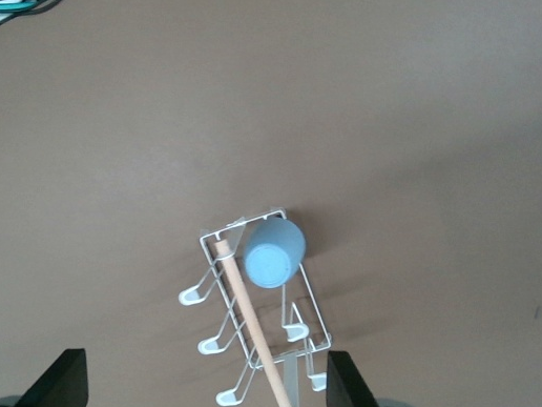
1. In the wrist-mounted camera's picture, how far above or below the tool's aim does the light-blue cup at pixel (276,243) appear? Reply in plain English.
Shift 11 millimetres up to line up.
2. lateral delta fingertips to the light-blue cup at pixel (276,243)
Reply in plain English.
That's 60 millimetres right.
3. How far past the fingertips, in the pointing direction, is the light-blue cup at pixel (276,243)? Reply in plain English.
300 millimetres forward.
